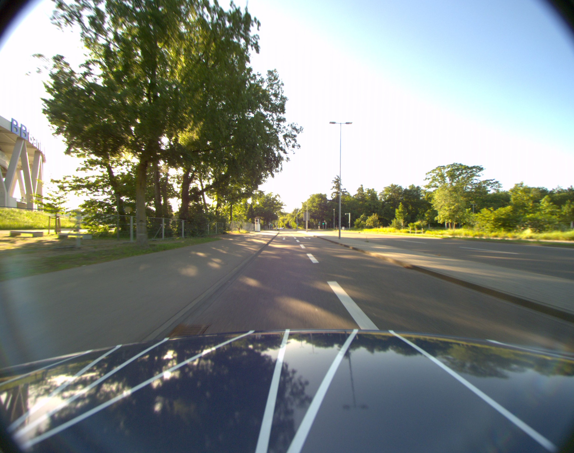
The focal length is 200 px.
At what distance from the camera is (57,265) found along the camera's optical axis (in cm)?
703

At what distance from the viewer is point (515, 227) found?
793 inches

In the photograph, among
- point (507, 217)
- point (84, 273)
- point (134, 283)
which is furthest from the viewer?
point (507, 217)

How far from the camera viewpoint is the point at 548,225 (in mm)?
18403

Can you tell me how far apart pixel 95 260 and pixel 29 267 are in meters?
1.69

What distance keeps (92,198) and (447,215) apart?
43.8 metres

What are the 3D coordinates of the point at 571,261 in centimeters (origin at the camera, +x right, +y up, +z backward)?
(1064, -121, -755)

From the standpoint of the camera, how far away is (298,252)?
12.6 metres

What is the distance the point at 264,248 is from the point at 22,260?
11.7m

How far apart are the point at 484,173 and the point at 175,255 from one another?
9121 centimetres

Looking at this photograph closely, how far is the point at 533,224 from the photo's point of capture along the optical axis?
19.2 meters

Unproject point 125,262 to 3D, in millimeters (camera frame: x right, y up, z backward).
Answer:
(-6671, -1382, -8259)

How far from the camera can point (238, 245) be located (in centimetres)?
1628

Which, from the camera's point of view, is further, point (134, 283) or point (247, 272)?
point (247, 272)

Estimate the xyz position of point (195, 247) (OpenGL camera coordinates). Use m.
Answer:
(-6.65, -1.32, -14.49)

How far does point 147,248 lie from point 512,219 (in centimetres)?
3274

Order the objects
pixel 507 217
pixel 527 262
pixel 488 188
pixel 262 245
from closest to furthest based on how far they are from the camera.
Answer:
1. pixel 527 262
2. pixel 262 245
3. pixel 507 217
4. pixel 488 188

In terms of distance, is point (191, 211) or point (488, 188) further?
point (488, 188)

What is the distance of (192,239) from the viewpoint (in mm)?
20496

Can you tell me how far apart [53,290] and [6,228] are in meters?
43.4

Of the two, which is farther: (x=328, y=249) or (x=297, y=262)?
(x=328, y=249)

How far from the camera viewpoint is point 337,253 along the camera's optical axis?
11552mm

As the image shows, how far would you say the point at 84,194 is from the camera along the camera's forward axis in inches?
858
